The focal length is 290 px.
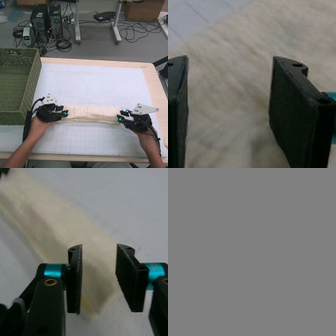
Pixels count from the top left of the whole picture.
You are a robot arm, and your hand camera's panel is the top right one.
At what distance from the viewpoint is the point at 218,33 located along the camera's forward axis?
0.496 feet

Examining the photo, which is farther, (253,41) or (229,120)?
(253,41)

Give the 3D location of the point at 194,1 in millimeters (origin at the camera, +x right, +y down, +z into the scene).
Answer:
(-34, -48, 163)

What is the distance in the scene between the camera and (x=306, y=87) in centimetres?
8.5

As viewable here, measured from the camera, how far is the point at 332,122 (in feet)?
0.26

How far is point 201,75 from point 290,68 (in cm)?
4.4

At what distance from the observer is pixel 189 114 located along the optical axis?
0.11 metres

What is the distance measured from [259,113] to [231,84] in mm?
18

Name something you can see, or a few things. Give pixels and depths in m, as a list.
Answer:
- cloth (330, 21): 0.181 m

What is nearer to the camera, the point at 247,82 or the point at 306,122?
the point at 306,122

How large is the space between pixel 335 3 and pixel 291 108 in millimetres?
126

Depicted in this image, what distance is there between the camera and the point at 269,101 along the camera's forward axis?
4.51 inches

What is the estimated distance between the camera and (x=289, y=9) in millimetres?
178

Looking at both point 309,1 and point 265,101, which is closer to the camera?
point 265,101

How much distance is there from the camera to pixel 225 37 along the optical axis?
150mm

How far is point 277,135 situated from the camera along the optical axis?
0.10 m

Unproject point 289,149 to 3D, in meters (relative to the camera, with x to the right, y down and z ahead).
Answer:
(0.011, 0.020, 0.092)
